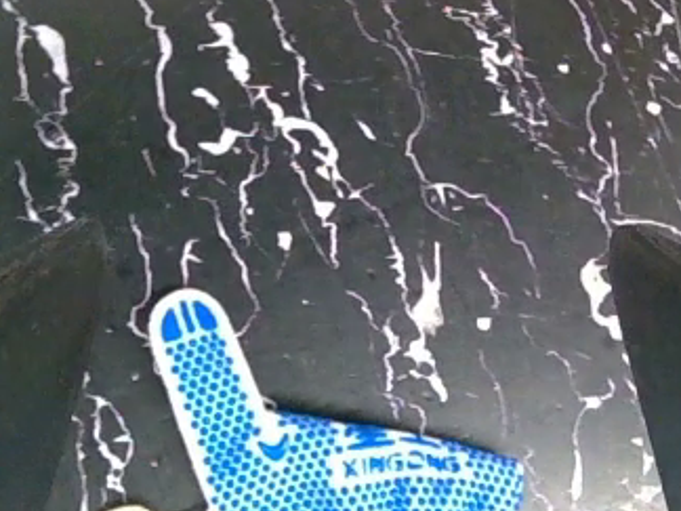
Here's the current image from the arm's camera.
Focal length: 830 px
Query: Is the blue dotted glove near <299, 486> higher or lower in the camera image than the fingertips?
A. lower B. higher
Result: A
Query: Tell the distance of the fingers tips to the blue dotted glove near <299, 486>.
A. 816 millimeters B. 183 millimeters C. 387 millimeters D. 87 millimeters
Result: B
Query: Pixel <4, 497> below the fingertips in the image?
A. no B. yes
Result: B
